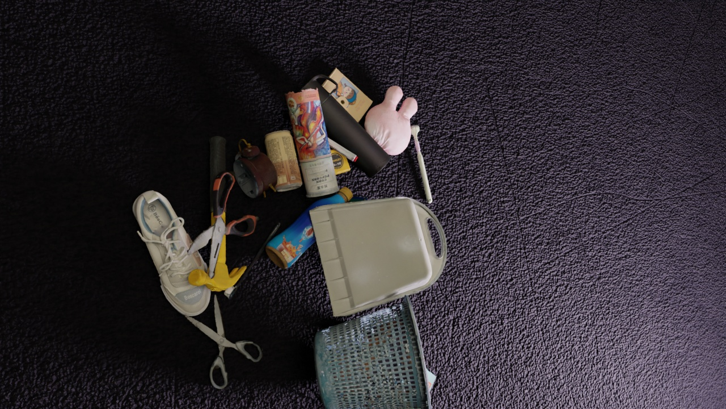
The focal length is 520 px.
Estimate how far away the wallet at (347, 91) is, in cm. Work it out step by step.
Edge pixels: (329, 75), (367, 110)
Real span across the line of sight ≈ 11.8 cm
Apparent span = √((367 - 329)² + (110 - 75)²) = 52 px
Depth = focal length · real span / apparent span = 520 · 11.8 / 52 = 118.0 cm
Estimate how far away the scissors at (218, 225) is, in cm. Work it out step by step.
Edge pixels: (228, 171), (211, 279)
Real span across the line of sight ≈ 19.9 cm
Apparent span = √((228 - 211)² + (279 - 171)²) = 109 px
Depth = focal length · real span / apparent span = 520 · 19.9 / 109 = 94.9 cm
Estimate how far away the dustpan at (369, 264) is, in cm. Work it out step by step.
Edge pixels: (321, 264), (445, 234)
Real span across the line of sight ≈ 26.3 cm
Apparent span = √((445 - 321)² + (264 - 234)²) = 128 px
Depth = focal length · real span / apparent span = 520 · 26.3 / 128 = 106.8 cm
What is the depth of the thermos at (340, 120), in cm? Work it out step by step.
Edge pixels: (310, 80), (377, 173)
Real span across the line of sight ≈ 24.9 cm
Apparent span = √((377 - 310)² + (173 - 80)²) = 115 px
Depth = focal length · real span / apparent span = 520 · 24.9 / 115 = 112.6 cm
